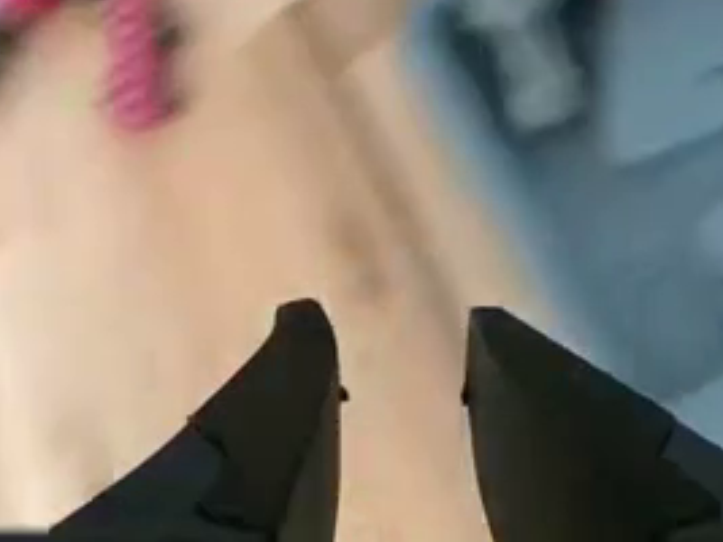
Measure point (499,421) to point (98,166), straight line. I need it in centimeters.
24.7 cm
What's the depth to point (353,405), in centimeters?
24.4 cm
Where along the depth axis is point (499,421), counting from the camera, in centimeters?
9.4 cm
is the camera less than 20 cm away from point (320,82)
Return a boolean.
False
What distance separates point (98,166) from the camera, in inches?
12.2 in
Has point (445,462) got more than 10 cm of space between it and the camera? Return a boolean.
True
